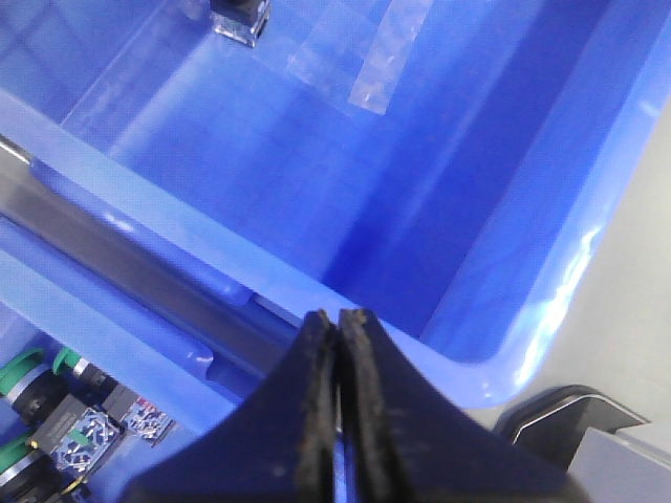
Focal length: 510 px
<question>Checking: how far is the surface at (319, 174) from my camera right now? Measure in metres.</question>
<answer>about 0.37 metres</answer>
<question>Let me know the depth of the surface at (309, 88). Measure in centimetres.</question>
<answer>about 39 centimetres</answer>
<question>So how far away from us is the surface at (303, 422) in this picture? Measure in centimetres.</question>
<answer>about 7 centimetres</answer>
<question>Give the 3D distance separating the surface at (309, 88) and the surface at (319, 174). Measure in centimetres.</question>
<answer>about 7 centimetres</answer>
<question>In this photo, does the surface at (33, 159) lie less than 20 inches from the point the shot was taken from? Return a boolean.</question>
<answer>true</answer>
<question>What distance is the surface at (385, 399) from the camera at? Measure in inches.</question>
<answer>about 3 inches</answer>
